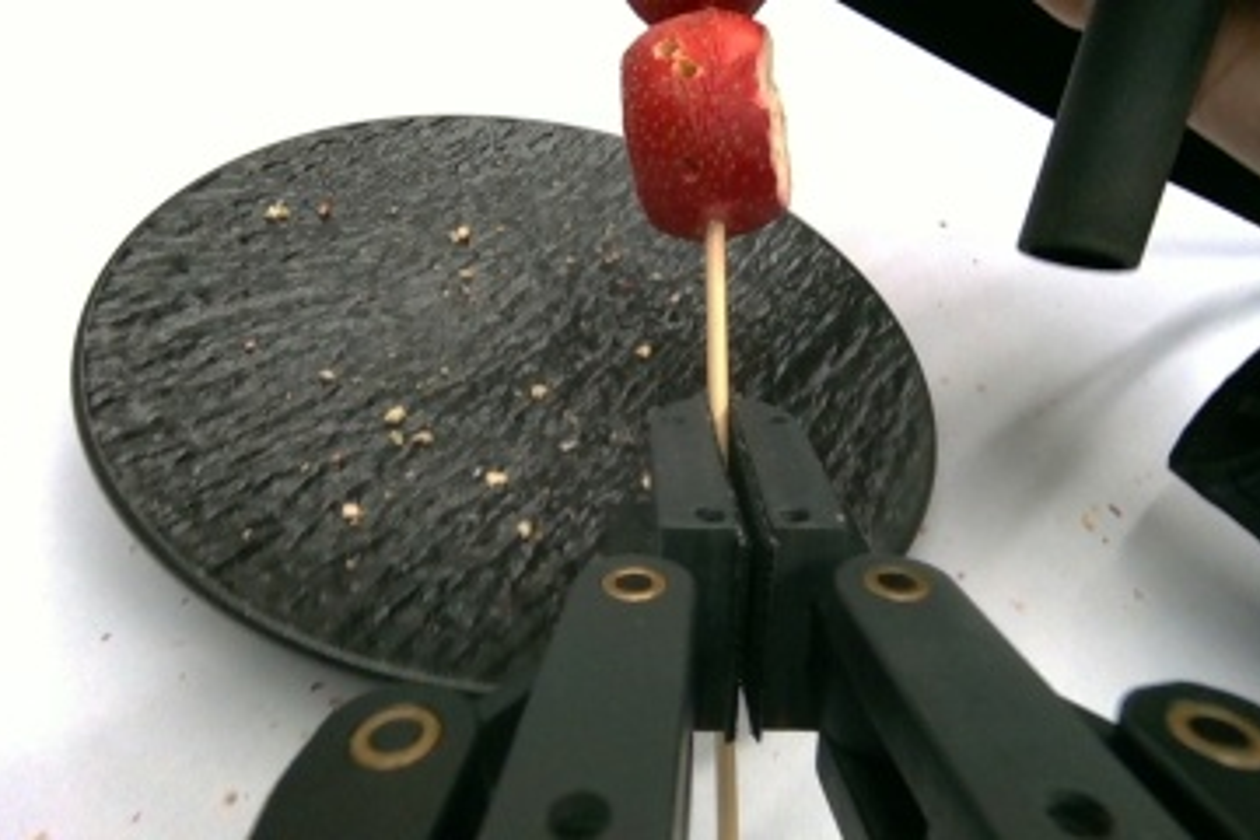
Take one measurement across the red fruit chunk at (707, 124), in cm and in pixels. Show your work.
Actual size ≈ 2.0 cm
Opposite edges: (629, 136), (781, 113)
Size in the image = √((781 - 629)² + (136 - 113)²) = 154 px
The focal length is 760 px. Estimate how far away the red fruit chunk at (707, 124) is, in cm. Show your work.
Distance from the camera = focal length × actual size / size in the image = 760 × 2.0 / 154 = 9.9 cm
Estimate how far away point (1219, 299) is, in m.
0.331
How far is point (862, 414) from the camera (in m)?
0.203
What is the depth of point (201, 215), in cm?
19.7
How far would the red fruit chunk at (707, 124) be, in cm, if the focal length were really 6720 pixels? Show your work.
Distance from the camera = focal length × actual size / size in the image = 6720 × 2.0 / 154 = 87.3 cm
